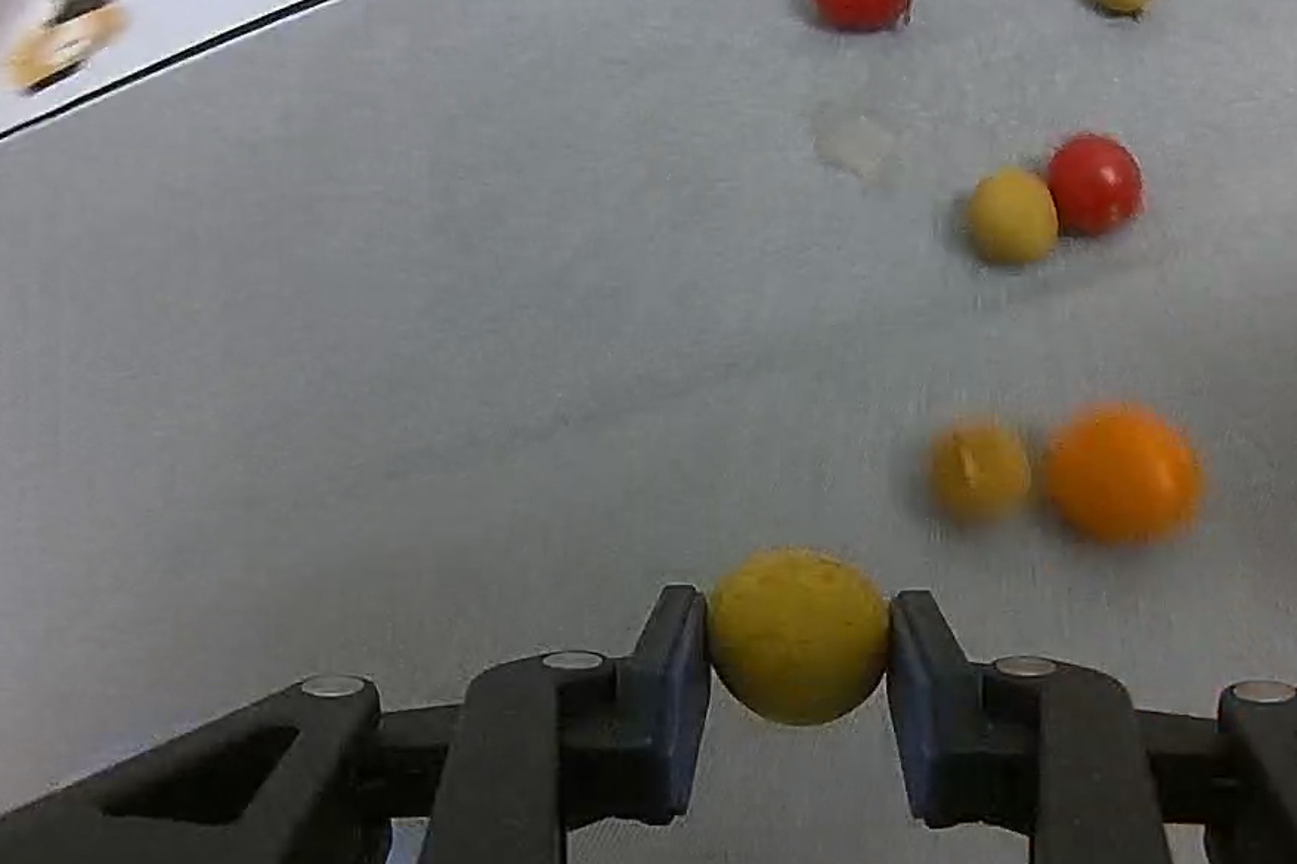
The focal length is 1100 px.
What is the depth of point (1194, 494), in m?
0.263
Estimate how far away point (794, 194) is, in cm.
33.5
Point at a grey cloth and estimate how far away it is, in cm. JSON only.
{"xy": [469, 304], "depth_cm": 31.9}
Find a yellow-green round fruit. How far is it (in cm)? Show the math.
Location: (798, 618)
Opposite edges: (798, 550), (798, 725)
Size in pixels = 725 − 550 = 175 px
Physical size ≈ 2.2 cm
Depth = focal length × physical size ÷ size in pixels = 1100 × 2.2 ÷ 175 = 13.8 cm
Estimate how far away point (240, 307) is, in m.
0.320
